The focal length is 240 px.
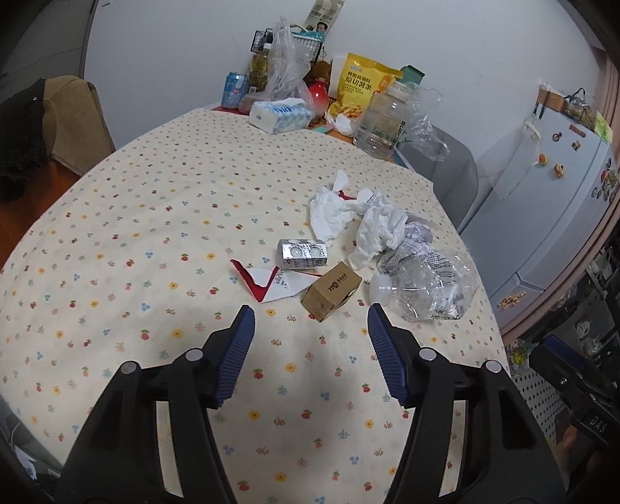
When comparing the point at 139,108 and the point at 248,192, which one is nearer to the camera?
the point at 248,192

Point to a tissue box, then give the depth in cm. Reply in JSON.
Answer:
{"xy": [279, 114], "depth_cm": 46.7}

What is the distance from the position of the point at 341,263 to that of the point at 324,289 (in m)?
0.038

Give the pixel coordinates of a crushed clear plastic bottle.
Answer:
(426, 289)

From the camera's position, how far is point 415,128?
1.939 feet

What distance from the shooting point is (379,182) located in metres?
0.483

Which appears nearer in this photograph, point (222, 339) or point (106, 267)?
point (222, 339)

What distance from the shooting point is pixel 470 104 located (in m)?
0.808

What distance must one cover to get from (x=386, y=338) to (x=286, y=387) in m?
0.107

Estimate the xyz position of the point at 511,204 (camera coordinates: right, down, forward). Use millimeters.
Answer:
(1079, -234, 916)

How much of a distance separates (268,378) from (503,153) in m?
1.460

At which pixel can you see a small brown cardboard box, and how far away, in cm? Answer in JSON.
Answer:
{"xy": [330, 291], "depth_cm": 19.4}

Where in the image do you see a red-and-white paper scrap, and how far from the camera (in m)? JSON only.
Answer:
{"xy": [267, 282], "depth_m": 0.213}

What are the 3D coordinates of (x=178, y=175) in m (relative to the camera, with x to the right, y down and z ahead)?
(-0.187, -0.104, 0.291)

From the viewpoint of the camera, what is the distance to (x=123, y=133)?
3.201ft

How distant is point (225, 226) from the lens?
0.251 metres

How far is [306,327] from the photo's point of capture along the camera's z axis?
0.199 metres

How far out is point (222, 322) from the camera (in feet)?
0.577

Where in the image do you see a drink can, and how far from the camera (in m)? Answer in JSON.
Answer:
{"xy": [235, 88], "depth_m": 0.547}

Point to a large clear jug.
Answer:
[385, 120]

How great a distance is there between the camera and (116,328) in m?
0.133

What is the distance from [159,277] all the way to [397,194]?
45.5 cm

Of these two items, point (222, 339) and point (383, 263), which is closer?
point (222, 339)
